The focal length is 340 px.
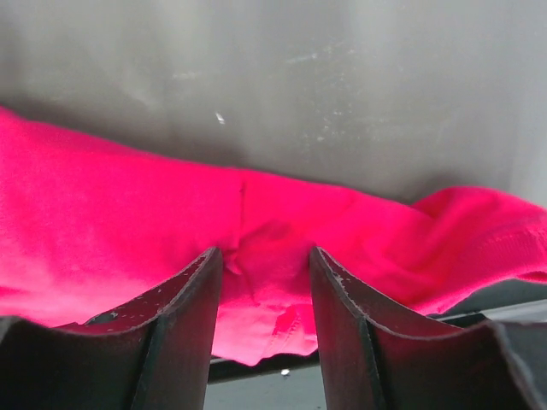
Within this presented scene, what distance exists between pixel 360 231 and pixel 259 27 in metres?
0.102

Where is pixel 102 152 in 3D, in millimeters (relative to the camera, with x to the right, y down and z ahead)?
(-72, -23, 139)

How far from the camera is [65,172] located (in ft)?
0.443

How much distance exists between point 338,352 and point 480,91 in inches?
6.00

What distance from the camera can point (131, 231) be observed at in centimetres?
14.3

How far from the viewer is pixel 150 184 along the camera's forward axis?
0.472 feet

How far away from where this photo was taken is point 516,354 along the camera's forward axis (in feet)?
0.104

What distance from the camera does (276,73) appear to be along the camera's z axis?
15.4 cm

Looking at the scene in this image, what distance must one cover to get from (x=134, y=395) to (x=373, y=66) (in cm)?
15.8

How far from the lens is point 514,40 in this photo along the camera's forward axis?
160 millimetres

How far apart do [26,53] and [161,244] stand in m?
0.099

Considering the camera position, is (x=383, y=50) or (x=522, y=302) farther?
(x=522, y=302)

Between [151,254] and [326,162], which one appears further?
[326,162]

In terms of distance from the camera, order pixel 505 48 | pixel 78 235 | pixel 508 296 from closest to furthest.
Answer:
1. pixel 78 235
2. pixel 505 48
3. pixel 508 296

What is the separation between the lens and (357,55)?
155 millimetres

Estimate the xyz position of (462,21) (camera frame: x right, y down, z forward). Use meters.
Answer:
(0.088, -0.087, 0.154)

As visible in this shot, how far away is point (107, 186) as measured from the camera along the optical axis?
13.9 cm
